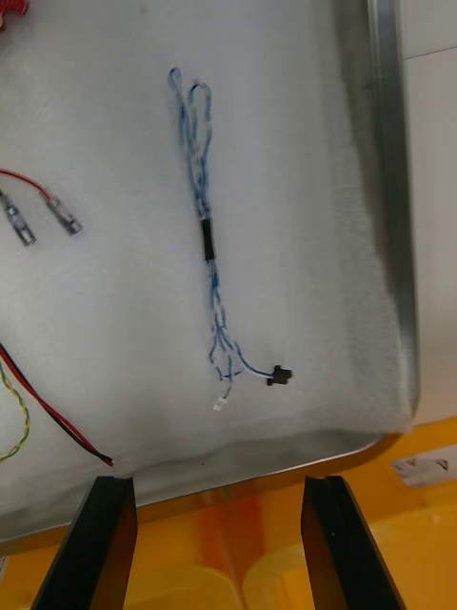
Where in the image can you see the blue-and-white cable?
(207, 238)

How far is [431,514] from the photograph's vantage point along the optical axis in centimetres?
17.1

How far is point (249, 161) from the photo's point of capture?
16.7cm

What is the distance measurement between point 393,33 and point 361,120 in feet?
0.099

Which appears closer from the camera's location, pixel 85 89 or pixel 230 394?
pixel 85 89

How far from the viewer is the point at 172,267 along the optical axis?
180mm

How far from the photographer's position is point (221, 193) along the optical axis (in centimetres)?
17.1

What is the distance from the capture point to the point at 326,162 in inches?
6.73

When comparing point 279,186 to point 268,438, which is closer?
point 279,186

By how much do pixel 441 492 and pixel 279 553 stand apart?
0.272ft

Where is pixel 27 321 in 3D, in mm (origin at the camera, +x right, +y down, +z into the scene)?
(-93, 8, 181)

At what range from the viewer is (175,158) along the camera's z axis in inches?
6.44

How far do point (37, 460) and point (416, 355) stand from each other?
0.678 ft

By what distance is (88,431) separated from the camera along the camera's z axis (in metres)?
0.204

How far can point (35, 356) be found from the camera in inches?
7.37

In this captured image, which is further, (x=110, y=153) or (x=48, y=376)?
(x=48, y=376)

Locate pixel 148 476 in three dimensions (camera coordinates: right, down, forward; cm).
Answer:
(-4.0, 9.5, 20.8)

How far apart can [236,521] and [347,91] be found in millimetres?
210
